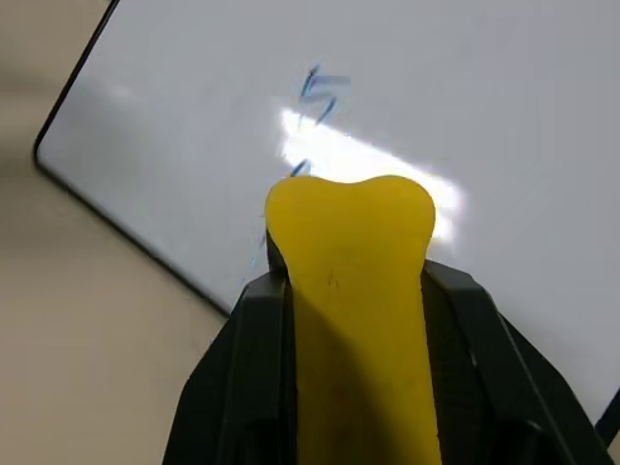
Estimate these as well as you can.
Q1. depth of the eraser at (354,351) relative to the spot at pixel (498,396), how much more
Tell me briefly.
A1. 1.0 inches more distance.

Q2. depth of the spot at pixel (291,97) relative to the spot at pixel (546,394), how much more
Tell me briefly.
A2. 5.3 inches more distance.

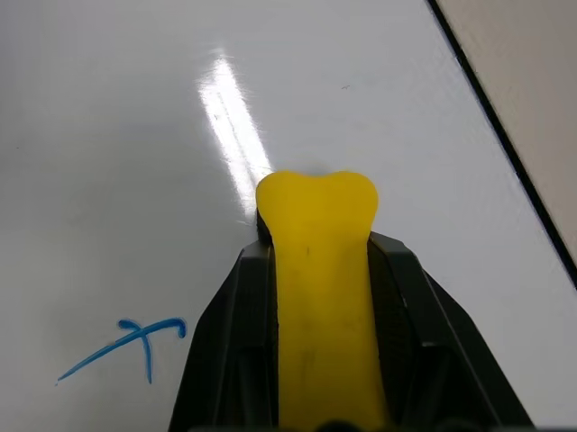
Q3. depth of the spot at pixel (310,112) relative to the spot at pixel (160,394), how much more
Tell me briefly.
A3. 0.8 inches more distance.

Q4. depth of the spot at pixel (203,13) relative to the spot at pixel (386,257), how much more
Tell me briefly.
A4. 1.9 inches more distance.

